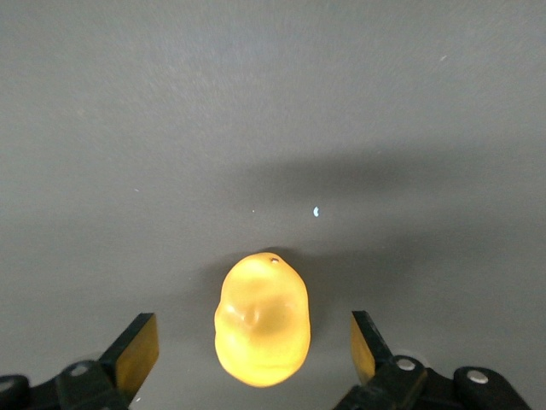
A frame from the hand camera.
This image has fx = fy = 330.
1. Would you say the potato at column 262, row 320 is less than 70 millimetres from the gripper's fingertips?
Yes
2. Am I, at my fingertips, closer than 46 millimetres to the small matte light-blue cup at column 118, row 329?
Can't see any small matte light-blue cup
